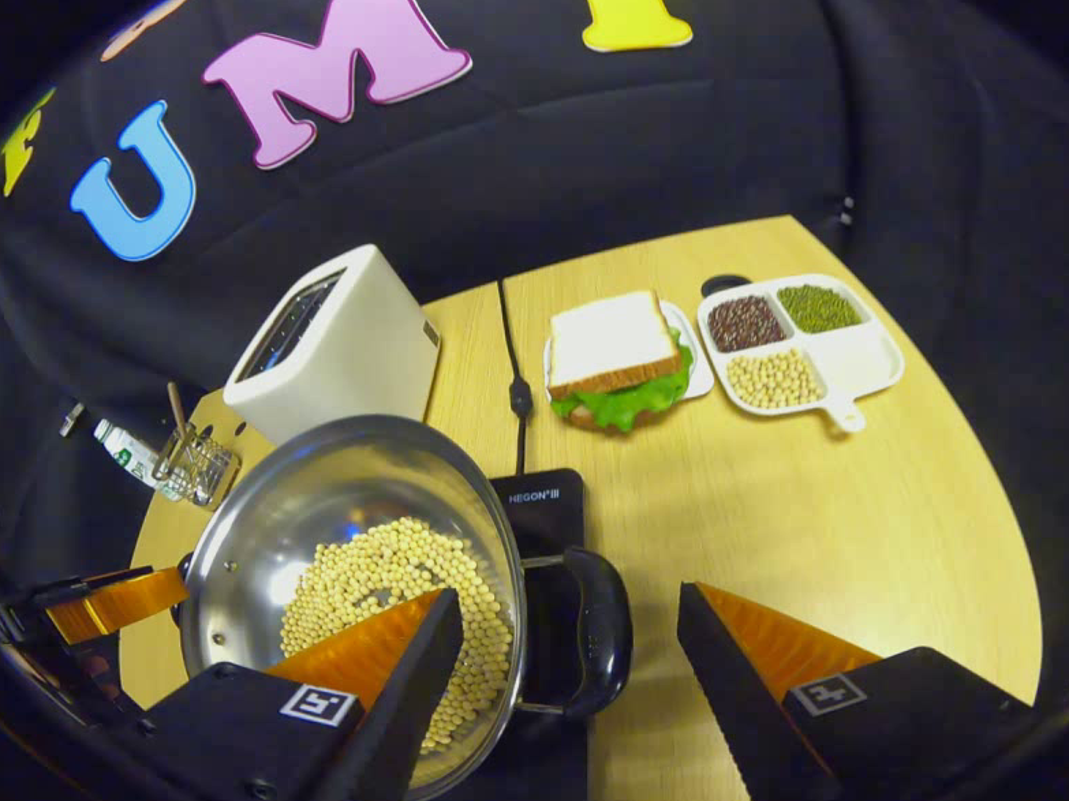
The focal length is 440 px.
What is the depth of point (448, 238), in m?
0.634
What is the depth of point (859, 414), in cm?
24.9
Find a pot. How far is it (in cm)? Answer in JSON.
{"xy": [370, 468], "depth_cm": 26.6}
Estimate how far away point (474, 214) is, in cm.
60.7
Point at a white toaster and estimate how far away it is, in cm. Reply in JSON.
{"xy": [339, 359], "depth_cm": 31.6}
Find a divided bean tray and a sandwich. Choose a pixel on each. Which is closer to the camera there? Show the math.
Divided bean tray: pixel (849, 352), depth ≈ 29.1 cm
Sandwich: pixel (619, 352), depth ≈ 32.7 cm
Depths: 29.1 < 32.7
Closer: divided bean tray
